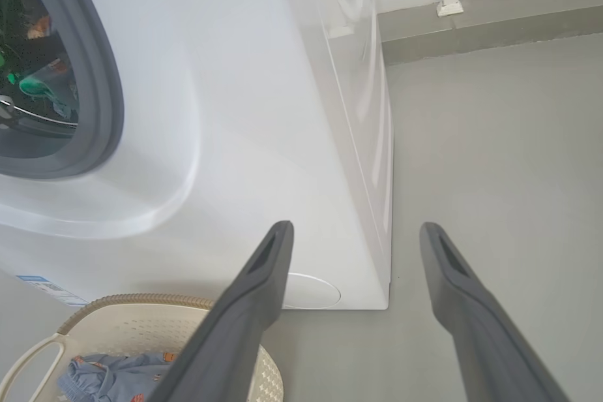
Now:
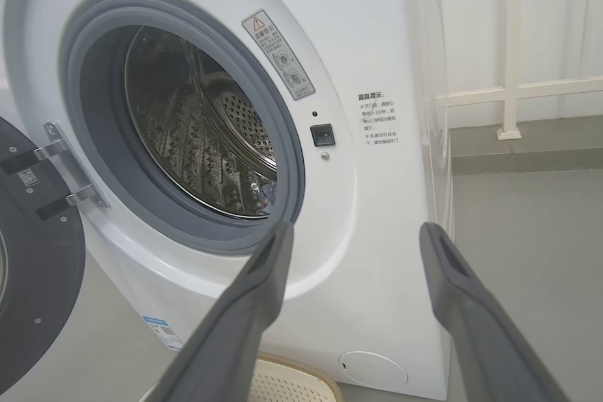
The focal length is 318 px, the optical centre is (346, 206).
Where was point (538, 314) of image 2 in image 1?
[484, 203]
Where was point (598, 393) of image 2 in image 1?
[549, 276]
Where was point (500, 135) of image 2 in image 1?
[440, 10]
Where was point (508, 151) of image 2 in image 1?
[450, 27]
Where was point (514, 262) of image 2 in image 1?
[458, 150]
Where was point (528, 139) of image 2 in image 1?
[471, 13]
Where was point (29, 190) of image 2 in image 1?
out of view
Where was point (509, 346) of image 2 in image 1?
on the gripper
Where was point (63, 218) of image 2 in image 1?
out of view
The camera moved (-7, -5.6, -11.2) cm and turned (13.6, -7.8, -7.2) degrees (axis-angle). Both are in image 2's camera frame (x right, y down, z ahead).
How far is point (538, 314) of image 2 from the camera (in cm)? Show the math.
In image 1: (484, 203)
Lens distortion: small
Without the rotation = (484, 203) rotated by (-13.6, 7.8, 7.2) degrees = (539, 305)
Shift in y = 305 - 314 = -9 px, too small to triangulate
Estimated depth ≈ 59.5 cm
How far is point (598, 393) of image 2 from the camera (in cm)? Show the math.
In image 1: (549, 276)
Lens distortion: too large to triangulate
Estimated depth ≈ 45.8 cm
